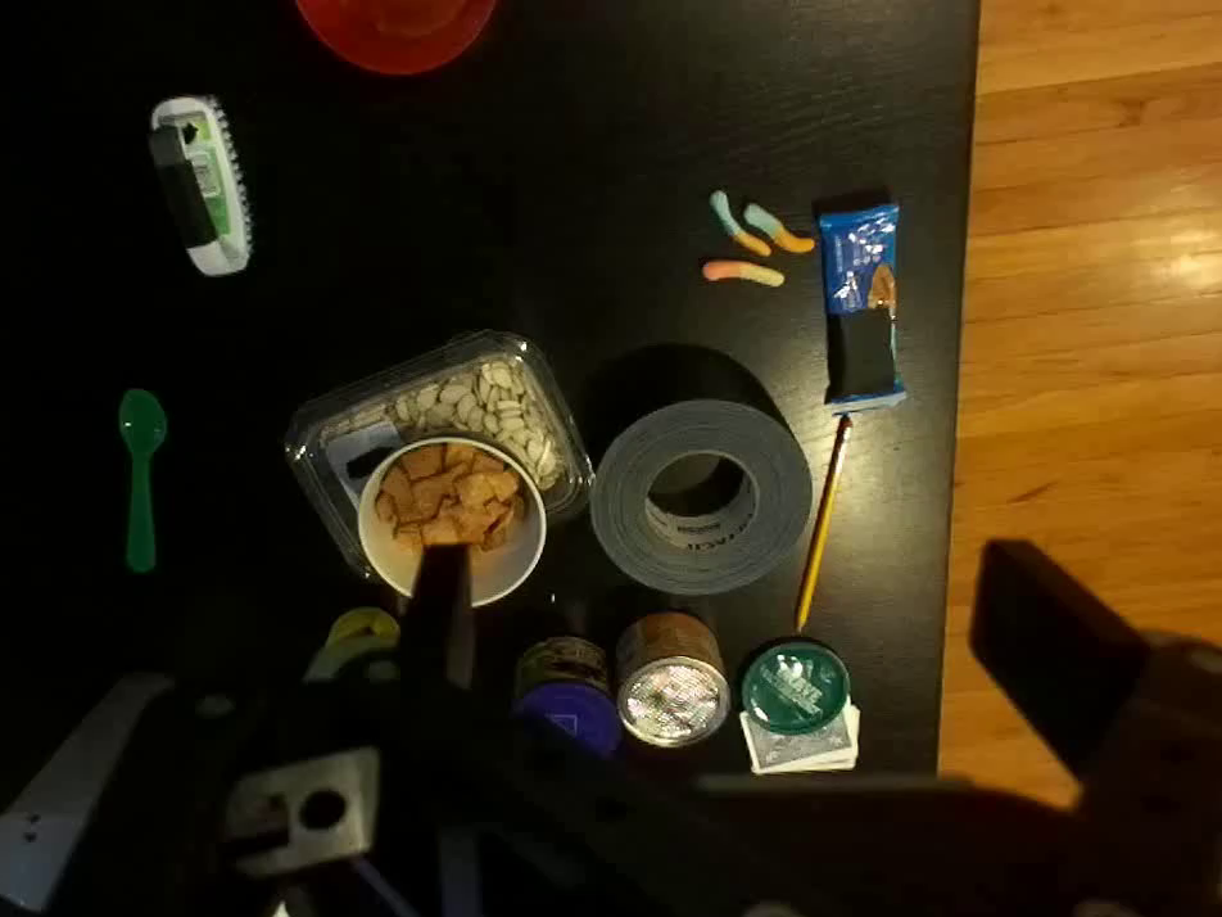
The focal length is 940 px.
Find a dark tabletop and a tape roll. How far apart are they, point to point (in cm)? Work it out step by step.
Dark tabletop: pixel (520, 217), depth ≈ 61.6 cm
Tape roll: pixel (634, 500), depth ≈ 66.9 cm
Difference across the image ≈ 20.3 cm
Depth difference = 66.9 − 61.6 = 5.3 cm
Straight-line distance = √(difference across the image² + depth difference²) = √(20.3² + 5.3²) = 21.0 cm
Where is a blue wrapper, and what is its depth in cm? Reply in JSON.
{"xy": [859, 265], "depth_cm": 62.0}
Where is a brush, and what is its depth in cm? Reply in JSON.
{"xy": [234, 236], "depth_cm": 59.2}
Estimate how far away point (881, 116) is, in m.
0.587
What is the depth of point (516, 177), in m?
0.605
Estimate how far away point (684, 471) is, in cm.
69.6
